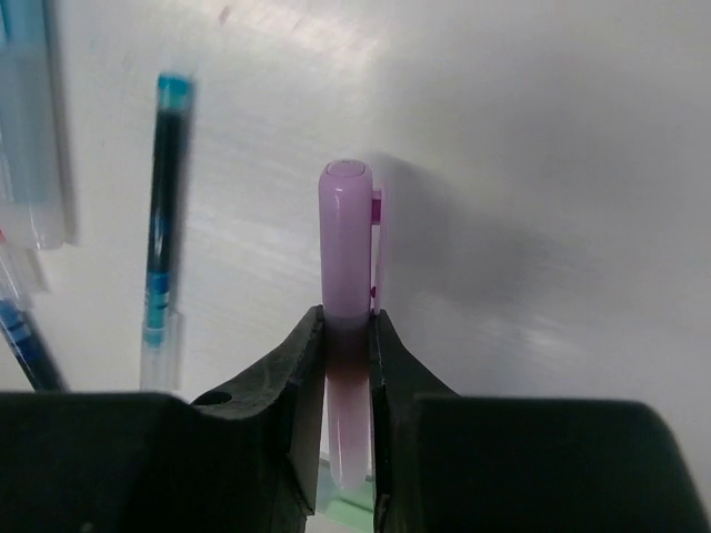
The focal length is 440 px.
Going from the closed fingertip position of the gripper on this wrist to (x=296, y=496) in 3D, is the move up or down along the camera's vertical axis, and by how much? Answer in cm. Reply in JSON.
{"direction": "down", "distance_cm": 2.3}

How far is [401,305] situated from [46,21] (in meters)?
0.163

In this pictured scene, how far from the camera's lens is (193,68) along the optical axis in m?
0.151

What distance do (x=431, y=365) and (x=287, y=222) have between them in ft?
0.282

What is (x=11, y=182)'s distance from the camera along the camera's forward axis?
0.171 m

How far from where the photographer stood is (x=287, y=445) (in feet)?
0.225

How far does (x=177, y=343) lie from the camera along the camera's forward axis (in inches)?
7.75

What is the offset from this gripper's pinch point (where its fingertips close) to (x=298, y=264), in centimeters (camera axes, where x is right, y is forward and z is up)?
(-2.1, 2.7, 1.8)

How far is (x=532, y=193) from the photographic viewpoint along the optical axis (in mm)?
156

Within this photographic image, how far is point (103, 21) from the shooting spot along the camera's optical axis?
14.8 cm

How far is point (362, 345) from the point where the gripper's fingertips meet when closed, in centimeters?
1.8

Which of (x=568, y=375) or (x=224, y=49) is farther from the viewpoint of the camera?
(x=568, y=375)

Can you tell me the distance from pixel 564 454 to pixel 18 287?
23.5 cm

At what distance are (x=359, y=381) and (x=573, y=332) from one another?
0.310ft

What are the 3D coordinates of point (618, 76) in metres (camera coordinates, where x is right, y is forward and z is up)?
(0.082, 0.139, 0.061)

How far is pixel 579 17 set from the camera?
134mm

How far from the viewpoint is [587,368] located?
18.1 cm

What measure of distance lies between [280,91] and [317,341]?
0.298 feet

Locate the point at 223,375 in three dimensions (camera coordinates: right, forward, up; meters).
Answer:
(-0.065, 0.201, -0.052)

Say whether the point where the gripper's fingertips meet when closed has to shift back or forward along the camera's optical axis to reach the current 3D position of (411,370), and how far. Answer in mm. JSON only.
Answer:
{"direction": "back", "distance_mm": 58}

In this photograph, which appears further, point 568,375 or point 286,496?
point 568,375

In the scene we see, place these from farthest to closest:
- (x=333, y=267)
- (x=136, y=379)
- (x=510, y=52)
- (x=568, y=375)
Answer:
1. (x=136, y=379)
2. (x=568, y=375)
3. (x=510, y=52)
4. (x=333, y=267)

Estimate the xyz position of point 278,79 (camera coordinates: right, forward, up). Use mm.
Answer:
(-30, 150, 64)

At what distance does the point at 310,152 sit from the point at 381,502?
122 millimetres

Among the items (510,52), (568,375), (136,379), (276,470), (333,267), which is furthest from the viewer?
(136,379)

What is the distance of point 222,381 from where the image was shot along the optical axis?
202 mm
